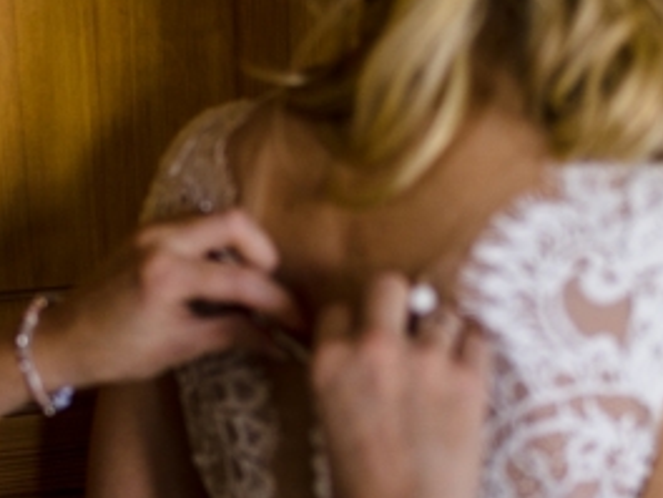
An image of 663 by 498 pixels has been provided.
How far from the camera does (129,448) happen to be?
997mm

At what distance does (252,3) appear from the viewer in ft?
3.45

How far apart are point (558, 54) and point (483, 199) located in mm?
94

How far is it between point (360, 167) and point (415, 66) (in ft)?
0.24

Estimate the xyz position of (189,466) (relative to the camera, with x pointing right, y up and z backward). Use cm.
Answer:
(-11, -17, -101)

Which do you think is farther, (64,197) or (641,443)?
(64,197)

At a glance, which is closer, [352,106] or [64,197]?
[352,106]

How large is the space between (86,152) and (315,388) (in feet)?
1.36

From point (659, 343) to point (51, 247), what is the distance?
1.77 feet

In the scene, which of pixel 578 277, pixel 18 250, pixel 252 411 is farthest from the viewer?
pixel 18 250

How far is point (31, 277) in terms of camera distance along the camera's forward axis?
3.48ft

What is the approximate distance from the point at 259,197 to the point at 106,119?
10.6 inches

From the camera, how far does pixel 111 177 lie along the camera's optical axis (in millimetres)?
1060

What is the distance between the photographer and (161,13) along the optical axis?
3.38 feet

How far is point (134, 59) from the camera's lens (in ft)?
3.40

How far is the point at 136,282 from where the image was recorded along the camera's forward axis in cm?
82

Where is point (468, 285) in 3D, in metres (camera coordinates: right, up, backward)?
(0.08, -0.02, -0.73)

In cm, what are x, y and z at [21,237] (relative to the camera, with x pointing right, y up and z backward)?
(-26, 1, -105)

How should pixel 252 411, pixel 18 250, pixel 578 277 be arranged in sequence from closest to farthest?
1. pixel 578 277
2. pixel 252 411
3. pixel 18 250

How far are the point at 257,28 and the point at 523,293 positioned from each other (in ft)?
1.41

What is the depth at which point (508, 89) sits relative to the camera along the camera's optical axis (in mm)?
751

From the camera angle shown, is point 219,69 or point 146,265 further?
point 219,69

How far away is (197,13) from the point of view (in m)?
1.04
